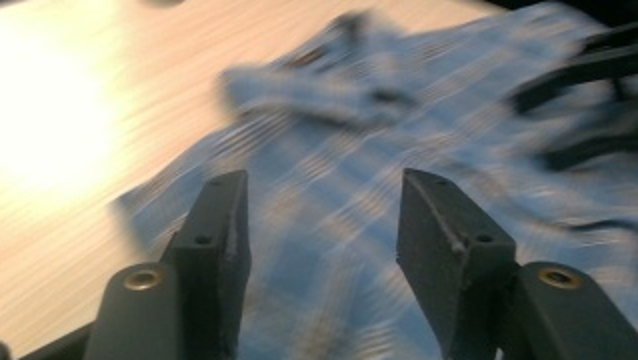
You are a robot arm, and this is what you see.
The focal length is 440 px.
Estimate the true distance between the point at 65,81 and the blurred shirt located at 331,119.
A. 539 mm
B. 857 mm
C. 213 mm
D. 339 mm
C.
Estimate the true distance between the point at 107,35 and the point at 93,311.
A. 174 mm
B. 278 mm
B.
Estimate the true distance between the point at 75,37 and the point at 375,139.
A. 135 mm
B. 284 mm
B.
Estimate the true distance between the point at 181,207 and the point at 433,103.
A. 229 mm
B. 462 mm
A.
